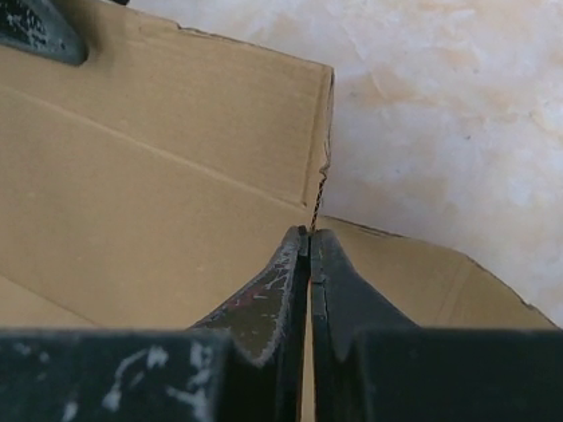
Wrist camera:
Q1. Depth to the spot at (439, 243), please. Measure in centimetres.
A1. It's 34.3 cm away.

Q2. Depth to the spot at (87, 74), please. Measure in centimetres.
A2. It's 21.0 cm away.

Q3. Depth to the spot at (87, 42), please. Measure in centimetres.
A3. It's 20.1 cm away.

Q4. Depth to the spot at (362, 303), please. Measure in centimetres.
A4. It's 9.2 cm away.

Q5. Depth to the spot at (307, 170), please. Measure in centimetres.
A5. It's 19.3 cm away.

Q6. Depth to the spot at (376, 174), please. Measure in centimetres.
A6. It's 36.1 cm away.

